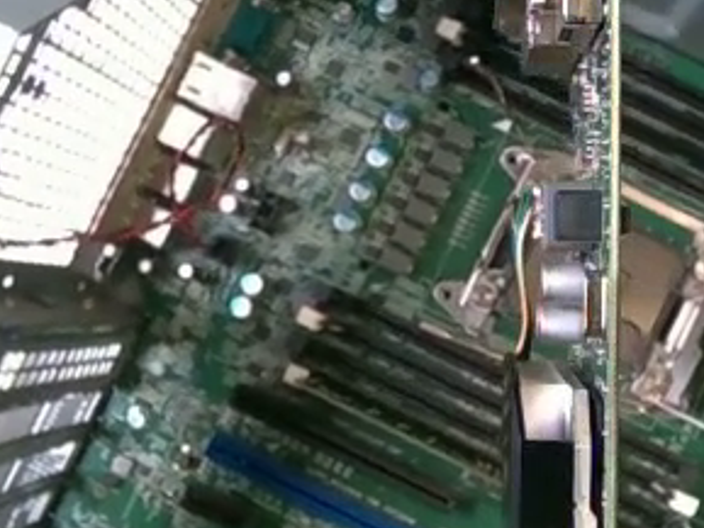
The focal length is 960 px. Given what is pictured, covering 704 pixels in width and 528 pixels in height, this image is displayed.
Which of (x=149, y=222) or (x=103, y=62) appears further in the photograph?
(x=149, y=222)

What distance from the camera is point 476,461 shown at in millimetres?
349

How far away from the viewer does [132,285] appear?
0.36m

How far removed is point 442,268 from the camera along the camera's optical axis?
356mm

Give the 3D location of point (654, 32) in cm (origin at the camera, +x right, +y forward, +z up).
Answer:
(11.2, 34.5, 8.6)

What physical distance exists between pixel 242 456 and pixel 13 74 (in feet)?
0.57

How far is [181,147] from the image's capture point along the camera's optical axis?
0.34 m

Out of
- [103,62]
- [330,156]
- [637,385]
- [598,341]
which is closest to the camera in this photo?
[598,341]

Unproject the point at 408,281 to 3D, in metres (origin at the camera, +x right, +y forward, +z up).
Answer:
(0.021, 0.357, -0.006)

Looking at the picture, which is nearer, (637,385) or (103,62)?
(103,62)

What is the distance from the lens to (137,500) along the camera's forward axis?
37.0 centimetres

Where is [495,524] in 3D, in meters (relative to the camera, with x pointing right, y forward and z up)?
(0.053, 0.348, -0.096)

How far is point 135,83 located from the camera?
0.32 meters

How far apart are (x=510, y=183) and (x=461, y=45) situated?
0.177 feet

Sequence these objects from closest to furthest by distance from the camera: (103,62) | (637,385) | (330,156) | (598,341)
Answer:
1. (598,341)
2. (103,62)
3. (637,385)
4. (330,156)

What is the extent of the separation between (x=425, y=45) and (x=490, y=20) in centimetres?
2.7

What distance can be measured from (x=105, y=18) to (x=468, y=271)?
15.1cm

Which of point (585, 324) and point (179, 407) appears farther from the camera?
point (179, 407)

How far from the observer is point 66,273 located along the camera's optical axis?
335 mm

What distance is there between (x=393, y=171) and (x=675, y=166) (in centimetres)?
10.5

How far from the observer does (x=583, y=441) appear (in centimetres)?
13.3

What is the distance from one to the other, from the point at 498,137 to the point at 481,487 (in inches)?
5.13

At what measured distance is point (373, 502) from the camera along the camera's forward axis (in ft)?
1.16
